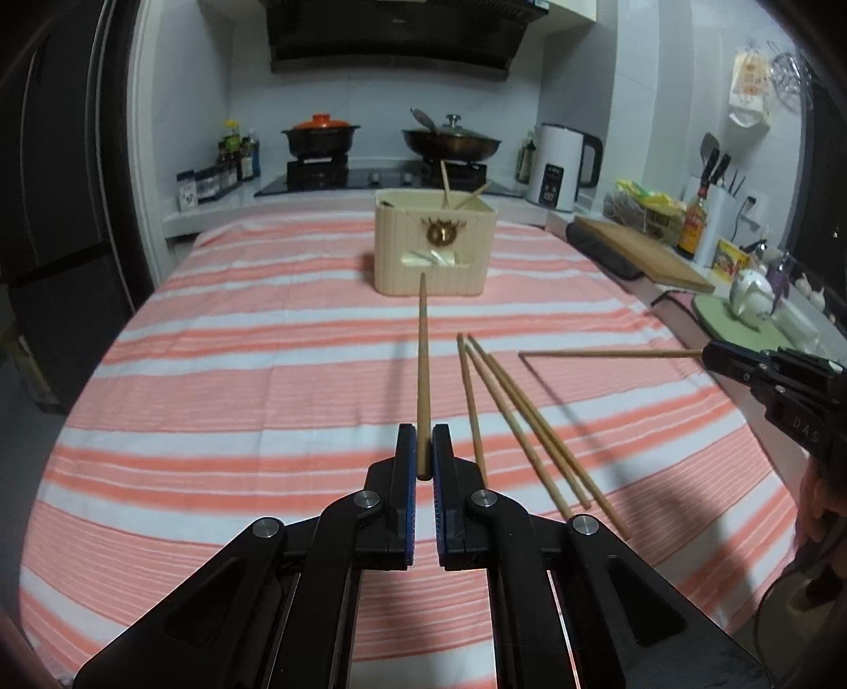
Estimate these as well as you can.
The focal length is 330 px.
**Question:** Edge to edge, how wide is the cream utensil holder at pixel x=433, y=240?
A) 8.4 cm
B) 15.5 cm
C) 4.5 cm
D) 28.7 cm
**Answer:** B

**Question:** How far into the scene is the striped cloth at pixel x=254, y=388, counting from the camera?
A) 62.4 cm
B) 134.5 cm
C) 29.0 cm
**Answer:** C

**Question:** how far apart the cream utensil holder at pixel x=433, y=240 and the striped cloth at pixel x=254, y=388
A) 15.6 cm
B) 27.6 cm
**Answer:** B

